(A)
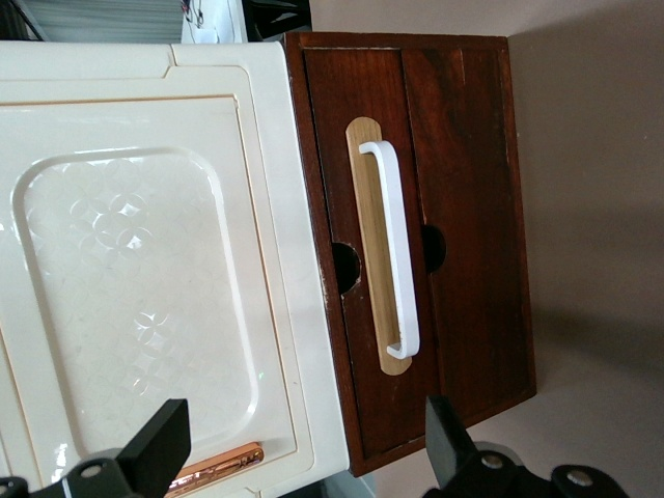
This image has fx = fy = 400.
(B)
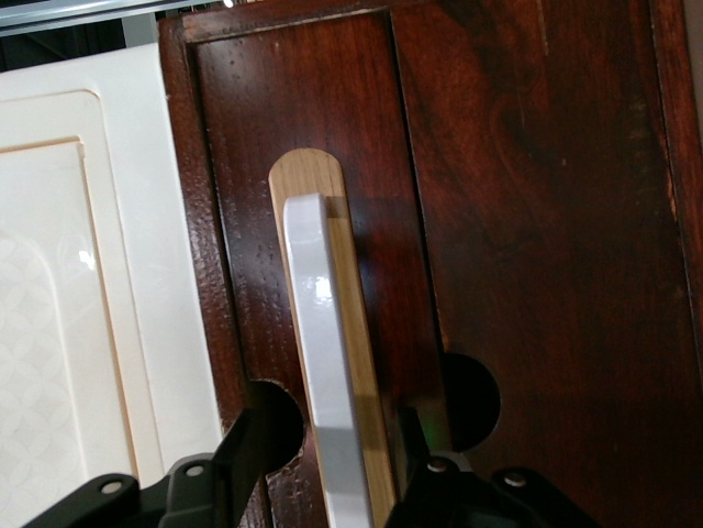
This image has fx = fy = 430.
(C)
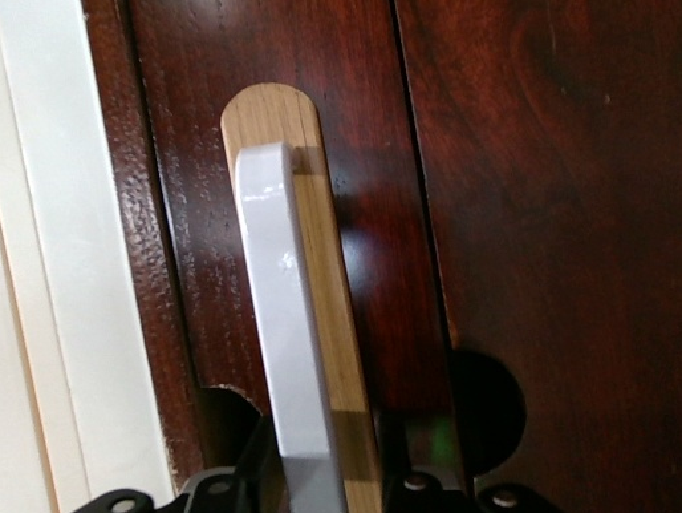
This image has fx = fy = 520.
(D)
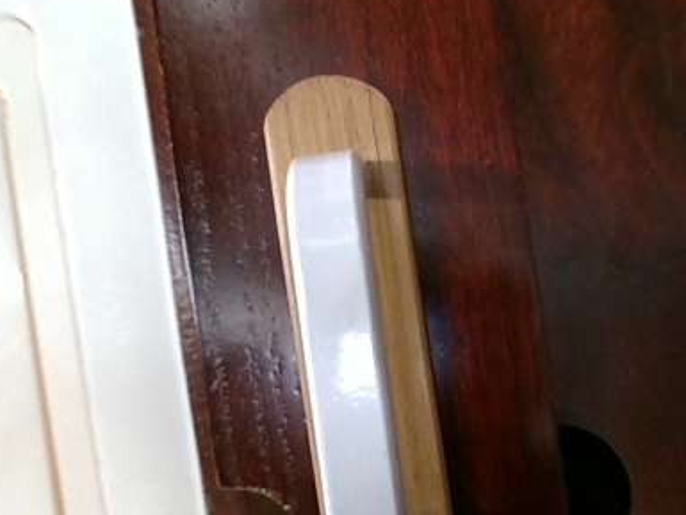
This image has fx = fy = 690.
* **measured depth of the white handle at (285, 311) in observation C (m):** 0.129
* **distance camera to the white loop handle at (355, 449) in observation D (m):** 0.113
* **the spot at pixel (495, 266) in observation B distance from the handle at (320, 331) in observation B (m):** 0.075
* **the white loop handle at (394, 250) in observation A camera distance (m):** 0.289
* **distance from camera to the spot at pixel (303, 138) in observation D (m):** 0.142
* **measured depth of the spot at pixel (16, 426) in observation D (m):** 0.205
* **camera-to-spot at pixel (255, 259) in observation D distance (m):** 0.160
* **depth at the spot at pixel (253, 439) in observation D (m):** 0.161
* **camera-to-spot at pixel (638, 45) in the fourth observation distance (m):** 0.175
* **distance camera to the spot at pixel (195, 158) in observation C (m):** 0.161
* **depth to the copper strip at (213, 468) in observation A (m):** 0.283
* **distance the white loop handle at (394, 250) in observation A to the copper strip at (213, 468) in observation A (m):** 0.201
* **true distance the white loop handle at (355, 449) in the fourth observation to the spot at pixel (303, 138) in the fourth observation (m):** 0.063
